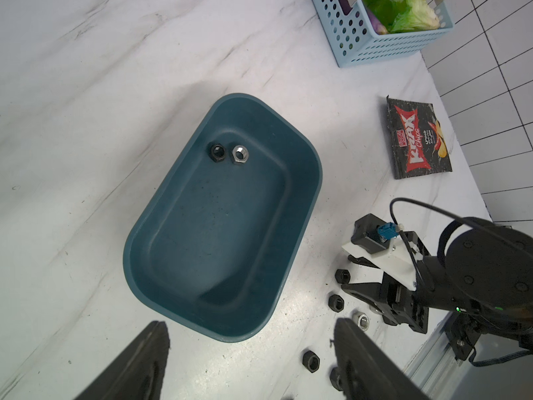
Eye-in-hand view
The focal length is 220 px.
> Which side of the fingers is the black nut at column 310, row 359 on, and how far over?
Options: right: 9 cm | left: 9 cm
right: 9 cm
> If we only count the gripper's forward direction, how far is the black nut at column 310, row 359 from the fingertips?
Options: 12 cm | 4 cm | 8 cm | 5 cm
12 cm
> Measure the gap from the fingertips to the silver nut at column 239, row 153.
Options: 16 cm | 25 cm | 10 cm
25 cm
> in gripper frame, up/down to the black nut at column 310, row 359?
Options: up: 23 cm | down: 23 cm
down: 23 cm
